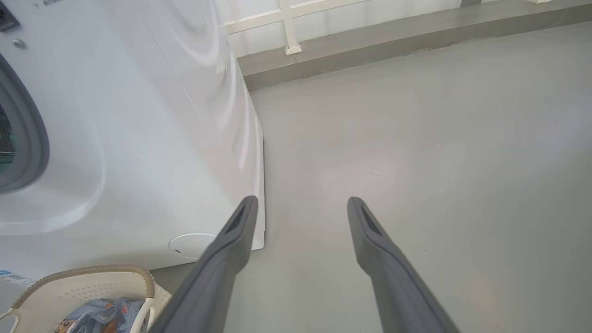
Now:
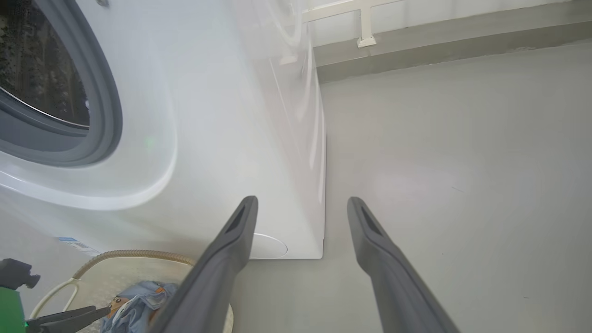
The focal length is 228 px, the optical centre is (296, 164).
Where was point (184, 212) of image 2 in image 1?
[122, 224]
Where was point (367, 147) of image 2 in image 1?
[299, 146]
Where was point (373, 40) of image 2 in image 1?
[298, 48]
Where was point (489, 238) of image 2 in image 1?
[393, 209]
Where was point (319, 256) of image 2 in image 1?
[260, 247]
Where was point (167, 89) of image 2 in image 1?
[88, 115]
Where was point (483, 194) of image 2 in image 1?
[389, 174]
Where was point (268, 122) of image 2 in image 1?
[181, 135]
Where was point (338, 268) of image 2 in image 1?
[277, 254]
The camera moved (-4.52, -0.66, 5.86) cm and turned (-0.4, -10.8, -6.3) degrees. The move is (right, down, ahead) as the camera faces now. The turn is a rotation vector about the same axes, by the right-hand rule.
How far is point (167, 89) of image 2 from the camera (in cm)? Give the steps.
Same point in image 1: (88, 115)
Lens distortion: too large to triangulate
Depth ~ 17.9 cm
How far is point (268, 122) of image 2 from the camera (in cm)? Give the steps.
Same point in image 1: (181, 135)
Lens distortion: small
Without the rotation = (181, 135) rotated by (0.4, 10.8, 6.3) degrees = (234, 126)
Parallax in x = 234 - 268 = -34 px
Pixels from centre = 234 - 296 = -62 px
Depth = (focal length * move right - pixels from centre * move ahead) / parallax = (228 * (-4.52) - (-62) * 5.86) / (-34) = (-1030.56 - (-363.32)) / (-34) = -667.24 / (-34) = 19.6 cm
